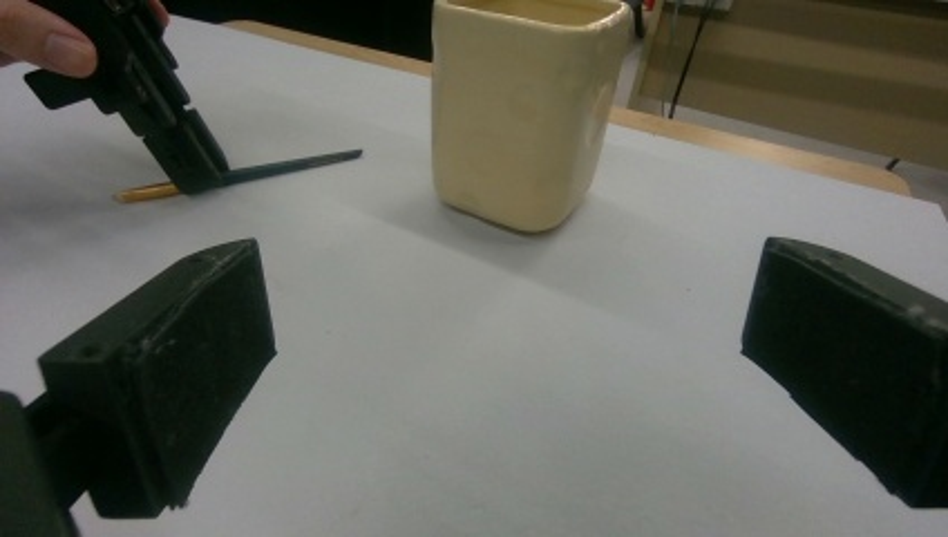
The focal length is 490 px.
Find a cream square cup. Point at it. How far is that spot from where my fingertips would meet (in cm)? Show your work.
Where the fingertips would meet: at (511, 305), depth ≈ 11.2 cm
Cream square cup: at (528, 52), depth ≈ 21.2 cm
Ahead = object depth - fingertip depth = 21.2 - 11.2 = 10.0 cm
Right of the fingertips ≈ 1.6 cm
Down from the fingertips ≈ -10.3 cm
Distance = √(ahead² + right² + down²) = √(10.0² + 1.6² + (-10.3)²) = 14.4 cm
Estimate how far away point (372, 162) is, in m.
0.337
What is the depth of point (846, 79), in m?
1.202
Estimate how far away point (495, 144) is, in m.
0.244
